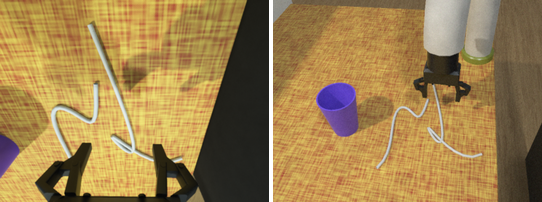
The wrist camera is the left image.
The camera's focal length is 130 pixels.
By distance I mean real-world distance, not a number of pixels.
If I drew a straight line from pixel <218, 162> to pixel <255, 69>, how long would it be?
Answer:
47.7 centimeters
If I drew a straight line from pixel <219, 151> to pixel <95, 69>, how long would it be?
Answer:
73.9 centimeters
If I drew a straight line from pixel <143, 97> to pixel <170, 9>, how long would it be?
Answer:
10.1 centimeters
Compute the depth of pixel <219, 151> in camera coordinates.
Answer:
The camera is 64.3 centimeters from pixel <219, 151>.
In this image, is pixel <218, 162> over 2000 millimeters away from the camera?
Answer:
no
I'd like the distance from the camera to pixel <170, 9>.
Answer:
Maybe 13.0 centimeters.
